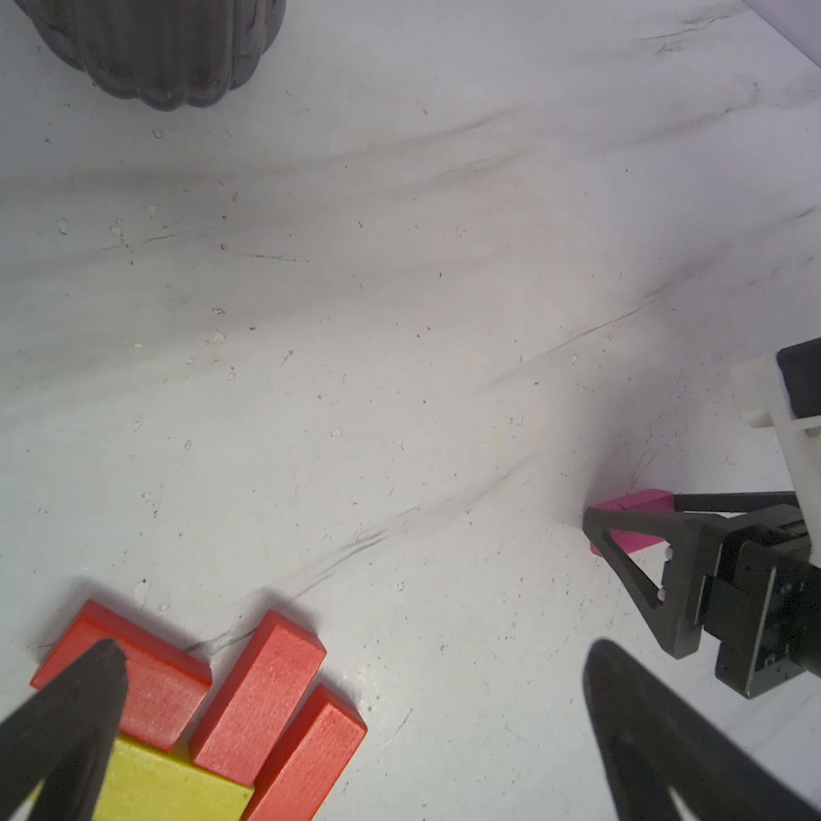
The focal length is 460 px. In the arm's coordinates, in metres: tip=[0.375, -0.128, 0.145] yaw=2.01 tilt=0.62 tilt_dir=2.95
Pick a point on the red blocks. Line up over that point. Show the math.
Red blocks: pixel (263, 690)
Spot straight below the gripper: (254, 529)
Offset right in the picture ≈ 0.002 m
Offset up in the picture ≈ -0.063 m
Picture right, in the arm's axes = (cos(yaw), sin(yaw)) = (cos(2.01), sin(2.01)) = (-0.425, 0.905)
Picture up, in the arm's axes = (-sin(yaw), cos(yaw)) = (-0.905, -0.425)
Move = offset right · picture right + offset up · picture up = 0.002 · (-0.425, 0.905) + (-0.063) · (-0.905, -0.425) = (0.056, 0.029) m
Goal = tip + move = (0.375, -0.128) + (0.056, 0.029) = (0.431, -0.099) m
Distance to move = √(0.056² + 0.029²) = 0.063 m
Lined up to begin with (within 0.02 m)? 0.063 ≥ 0.02, so no
